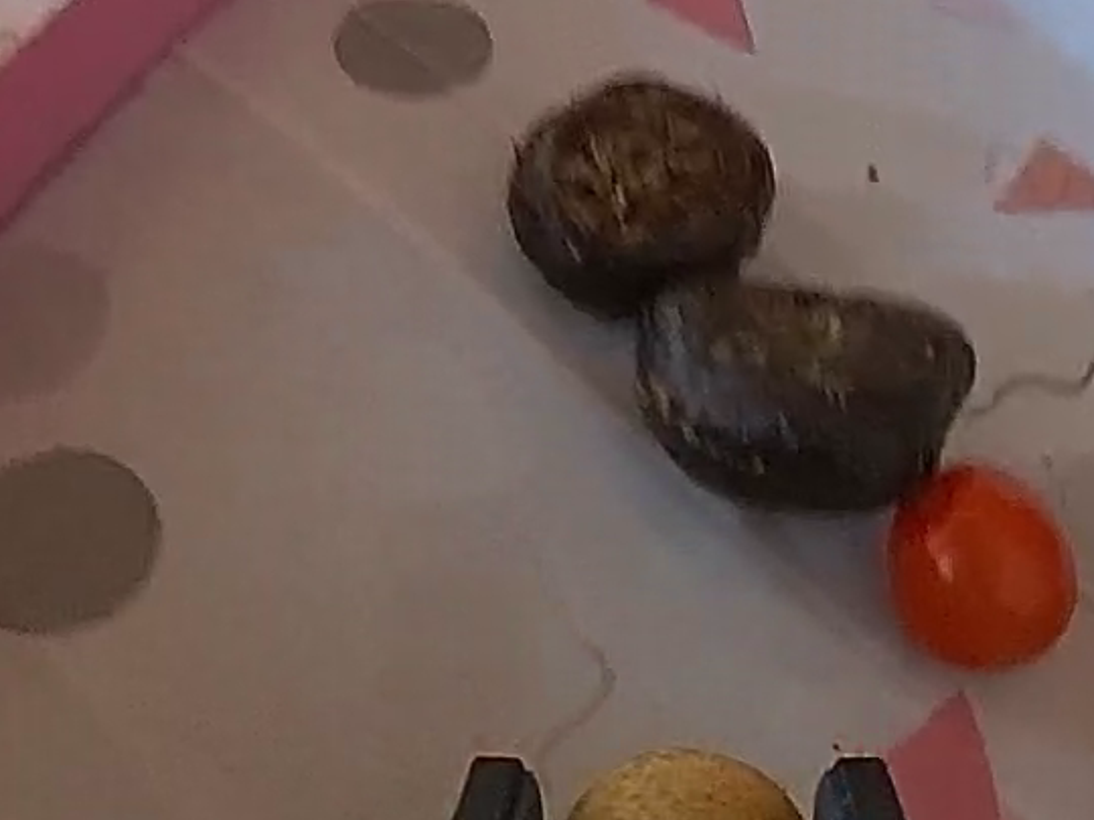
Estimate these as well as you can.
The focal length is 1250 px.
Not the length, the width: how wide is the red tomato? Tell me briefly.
The width across the red tomato works out to 0.027 m.

